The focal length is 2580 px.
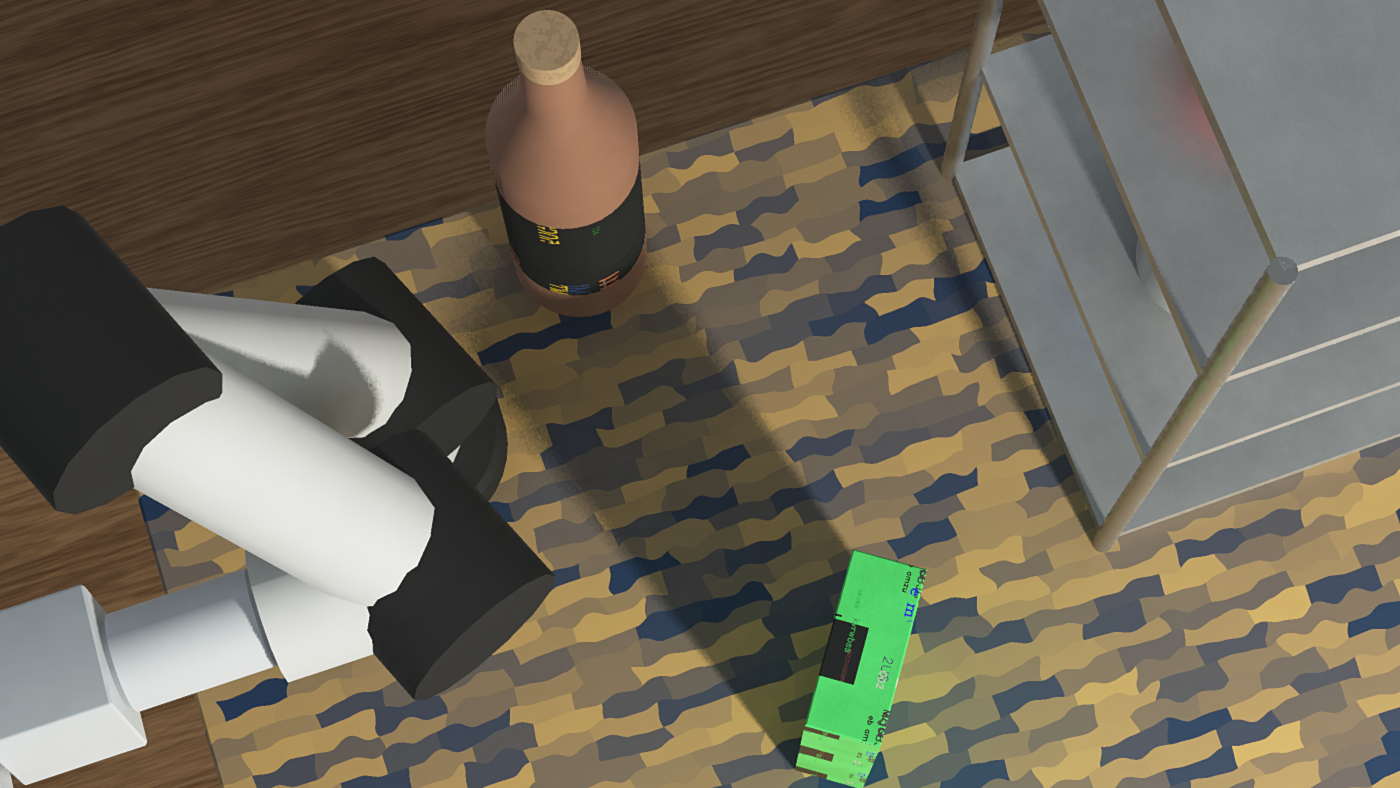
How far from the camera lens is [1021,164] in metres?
1.31

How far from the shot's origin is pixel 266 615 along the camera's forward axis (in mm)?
1103

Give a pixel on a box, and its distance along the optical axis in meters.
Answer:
(860, 669), 1.234 meters

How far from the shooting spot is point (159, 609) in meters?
1.12

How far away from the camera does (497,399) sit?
1.41 m

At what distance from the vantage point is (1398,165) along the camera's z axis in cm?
97.5

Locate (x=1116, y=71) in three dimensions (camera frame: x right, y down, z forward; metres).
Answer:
(0.186, -0.144, 1.152)

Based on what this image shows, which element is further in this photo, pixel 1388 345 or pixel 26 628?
pixel 1388 345

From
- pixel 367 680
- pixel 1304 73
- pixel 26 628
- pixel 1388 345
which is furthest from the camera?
pixel 367 680

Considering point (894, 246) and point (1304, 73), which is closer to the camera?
point (1304, 73)

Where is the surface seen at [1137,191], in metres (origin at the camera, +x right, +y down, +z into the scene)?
(0.193, -0.089, 1.136)

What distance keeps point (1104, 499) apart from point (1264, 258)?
312 millimetres

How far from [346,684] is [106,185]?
0.96m

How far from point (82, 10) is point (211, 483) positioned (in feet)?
4.45

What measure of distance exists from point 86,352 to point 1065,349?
2.112 ft

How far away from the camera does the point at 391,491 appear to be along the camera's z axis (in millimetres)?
1090

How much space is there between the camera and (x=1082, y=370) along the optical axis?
1.44 m

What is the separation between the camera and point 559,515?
1.43 metres
